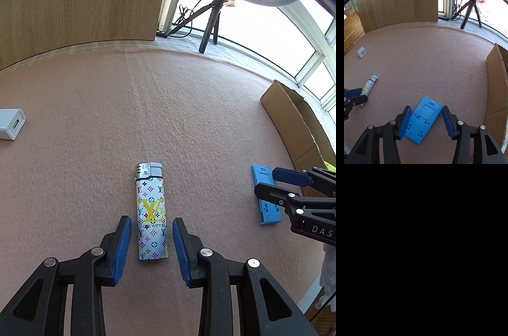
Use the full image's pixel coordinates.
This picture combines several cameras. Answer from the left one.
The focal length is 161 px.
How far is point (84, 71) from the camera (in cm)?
19.7
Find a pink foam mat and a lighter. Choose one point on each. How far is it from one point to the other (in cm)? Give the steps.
Pink foam mat: pixel (99, 118), depth ≈ 16.4 cm
Lighter: pixel (152, 211), depth ≈ 12.5 cm
Difference across the image ≈ 11.0 cm
Depth difference = 16.4 - 12.5 = 3.9 cm
Straight-line distance = sqrt(difference across the image^2 + depth difference^2) = sqrt(11.0^2 + 3.9^2) = 11.7 cm
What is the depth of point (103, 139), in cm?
15.5
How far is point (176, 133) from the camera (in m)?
0.173
